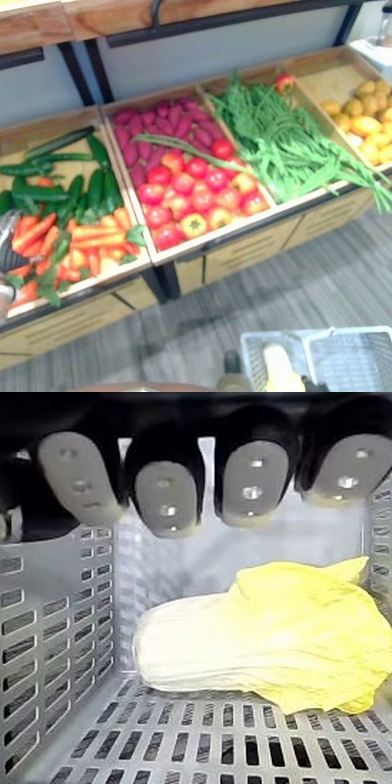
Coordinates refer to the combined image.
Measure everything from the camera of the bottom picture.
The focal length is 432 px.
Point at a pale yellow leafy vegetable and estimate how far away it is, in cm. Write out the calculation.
Position in the image: (271, 640)
Edge pixels: (259, 565), (268, 701)
Size in the image = √((268 - 259)² + (701 - 565)²) = 136 px
Physical size ≈ 10.0 cm
Depth = focal length × physical size / size in the image = 432 × 10.0 / 136 = 31.8 cm
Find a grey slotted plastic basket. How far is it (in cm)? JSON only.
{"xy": [43, 660], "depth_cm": 26.5}
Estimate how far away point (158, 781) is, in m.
0.23
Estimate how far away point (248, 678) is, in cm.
31.9
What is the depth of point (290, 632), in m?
0.32
